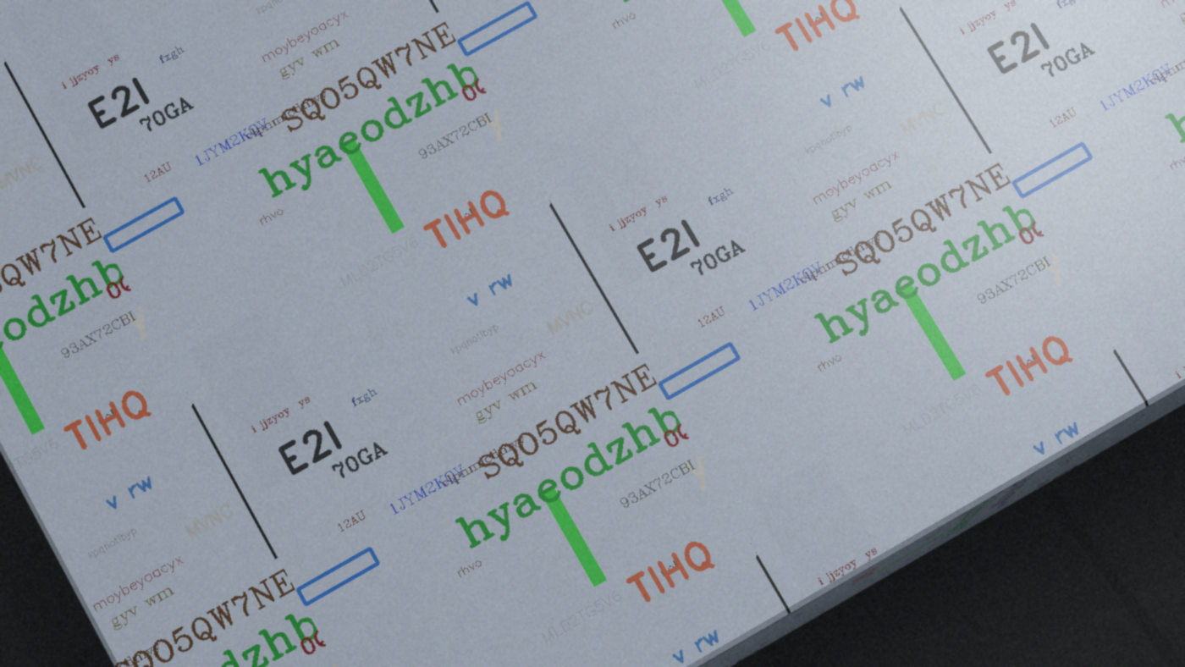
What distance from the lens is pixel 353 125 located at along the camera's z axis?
419mm

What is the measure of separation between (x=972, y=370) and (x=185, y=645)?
129 millimetres

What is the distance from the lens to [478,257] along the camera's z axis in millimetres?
414

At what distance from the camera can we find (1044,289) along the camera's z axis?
41.1 centimetres

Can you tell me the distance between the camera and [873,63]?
41.9cm

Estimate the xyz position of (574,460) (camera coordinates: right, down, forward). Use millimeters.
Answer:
(-3, 20, 408)

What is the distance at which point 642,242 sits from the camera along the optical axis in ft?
1.358

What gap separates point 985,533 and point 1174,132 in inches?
3.35

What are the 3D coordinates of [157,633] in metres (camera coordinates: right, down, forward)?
(-0.067, 0.046, 0.404)

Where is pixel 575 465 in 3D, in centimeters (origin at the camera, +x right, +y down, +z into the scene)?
(-0.3, 2.1, 40.7)

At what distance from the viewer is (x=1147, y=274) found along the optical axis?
16.18 inches

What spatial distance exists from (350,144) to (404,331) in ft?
0.104

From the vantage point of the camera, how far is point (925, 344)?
1.344ft

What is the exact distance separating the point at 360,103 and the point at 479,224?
0.091 ft

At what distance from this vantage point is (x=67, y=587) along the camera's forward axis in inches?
18.28

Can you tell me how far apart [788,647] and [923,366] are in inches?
2.86

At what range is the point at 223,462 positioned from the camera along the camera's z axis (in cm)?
40.9

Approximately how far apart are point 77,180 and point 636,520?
0.105 metres
